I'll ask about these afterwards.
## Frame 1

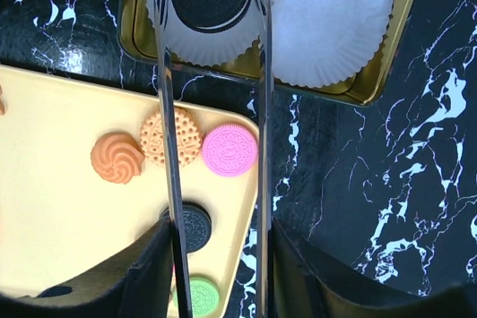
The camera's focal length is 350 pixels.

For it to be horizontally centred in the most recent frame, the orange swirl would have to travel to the right.
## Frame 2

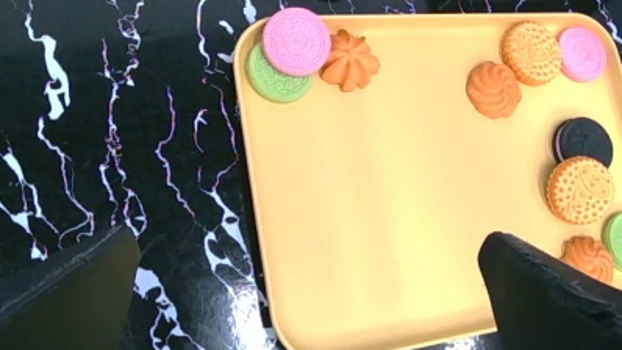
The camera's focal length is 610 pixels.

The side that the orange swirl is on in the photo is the right.
